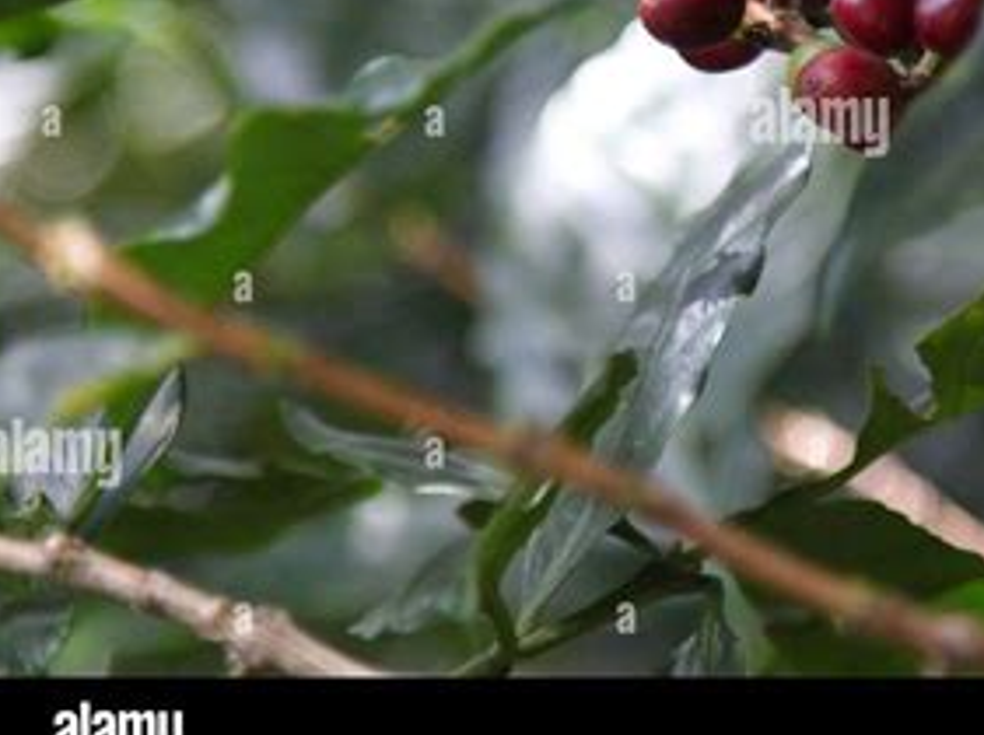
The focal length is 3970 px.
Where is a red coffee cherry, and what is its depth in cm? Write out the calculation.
Pixel: (691, 1)
Edges: (642, 5), (744, 1)
Size in pixels = √((744 − 642)² + (5 − 1)²) = 102 px
Physical size ≈ 1.5 cm
Distance from the camera = focal length × physical size ÷ size in pixels = 3970 × 1.5 ÷ 102 = 58.4 cm
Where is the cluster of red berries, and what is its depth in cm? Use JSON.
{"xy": [807, 1], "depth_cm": 59.6}
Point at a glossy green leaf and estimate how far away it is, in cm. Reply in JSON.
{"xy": [337, 141], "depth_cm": 55.0}
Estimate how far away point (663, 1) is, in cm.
57.0
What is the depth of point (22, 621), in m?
0.62
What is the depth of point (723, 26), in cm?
58.0
